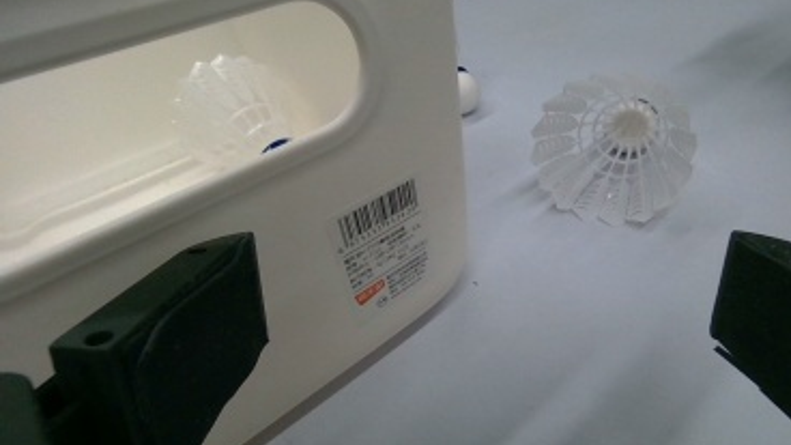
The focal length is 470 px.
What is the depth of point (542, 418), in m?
0.139
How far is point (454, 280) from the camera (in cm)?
17.3
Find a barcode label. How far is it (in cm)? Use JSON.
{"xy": [394, 205], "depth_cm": 13.1}
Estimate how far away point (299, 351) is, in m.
0.130
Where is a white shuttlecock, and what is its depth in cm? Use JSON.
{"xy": [615, 175], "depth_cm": 20.2}
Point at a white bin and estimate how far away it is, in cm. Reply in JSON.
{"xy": [112, 198], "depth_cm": 26.3}
